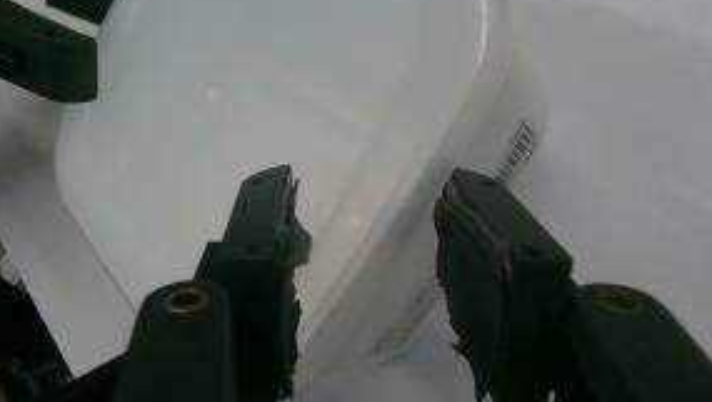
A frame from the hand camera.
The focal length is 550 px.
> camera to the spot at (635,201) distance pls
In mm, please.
159 mm
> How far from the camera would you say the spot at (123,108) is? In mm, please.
166 mm
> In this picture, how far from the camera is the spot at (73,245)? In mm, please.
235 mm
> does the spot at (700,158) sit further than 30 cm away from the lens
nope
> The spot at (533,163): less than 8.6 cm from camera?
nope
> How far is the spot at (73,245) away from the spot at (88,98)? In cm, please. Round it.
10 cm
